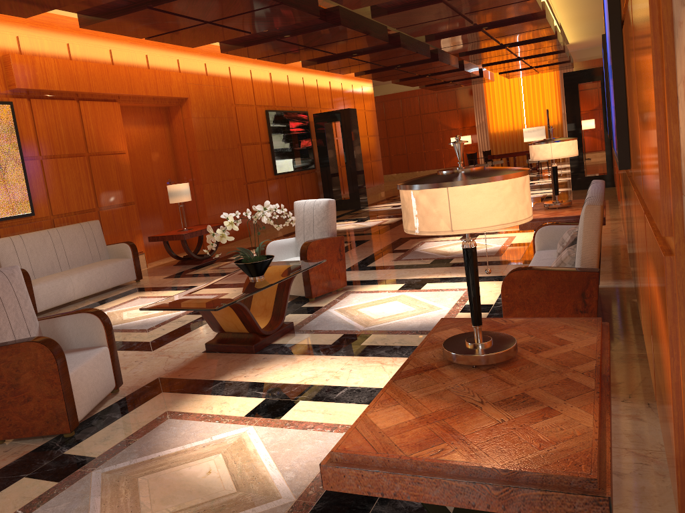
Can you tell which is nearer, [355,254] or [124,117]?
[355,254]

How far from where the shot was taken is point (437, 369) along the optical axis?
2.10 meters

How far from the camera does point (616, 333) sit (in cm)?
392

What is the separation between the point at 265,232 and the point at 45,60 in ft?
18.5

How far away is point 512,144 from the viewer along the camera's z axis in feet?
79.3

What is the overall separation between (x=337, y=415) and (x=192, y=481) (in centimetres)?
85

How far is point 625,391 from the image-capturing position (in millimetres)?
3073

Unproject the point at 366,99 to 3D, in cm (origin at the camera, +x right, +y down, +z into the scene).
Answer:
(75, -425, 1881)

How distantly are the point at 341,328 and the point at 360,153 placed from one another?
10.6m

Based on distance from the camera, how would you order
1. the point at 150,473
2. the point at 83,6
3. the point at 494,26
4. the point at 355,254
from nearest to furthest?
the point at 150,473, the point at 83,6, the point at 355,254, the point at 494,26

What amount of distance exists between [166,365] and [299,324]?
1168 mm

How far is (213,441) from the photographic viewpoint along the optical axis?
3.12m

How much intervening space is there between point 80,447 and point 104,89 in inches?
264

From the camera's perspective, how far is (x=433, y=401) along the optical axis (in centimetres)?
184

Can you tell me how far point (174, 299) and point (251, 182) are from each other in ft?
27.0

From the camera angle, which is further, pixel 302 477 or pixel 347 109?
pixel 347 109

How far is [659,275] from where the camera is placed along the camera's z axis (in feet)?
5.49

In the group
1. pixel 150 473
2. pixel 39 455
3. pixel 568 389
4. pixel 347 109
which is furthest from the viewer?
pixel 347 109

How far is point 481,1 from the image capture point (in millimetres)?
8402

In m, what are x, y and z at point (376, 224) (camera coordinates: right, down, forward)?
(0.66, -0.17, 11.38)

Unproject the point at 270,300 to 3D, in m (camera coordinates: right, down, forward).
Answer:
(-0.61, 0.57, 4.99)

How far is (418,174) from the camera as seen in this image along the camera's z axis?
26.1 m

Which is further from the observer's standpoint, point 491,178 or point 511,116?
point 511,116
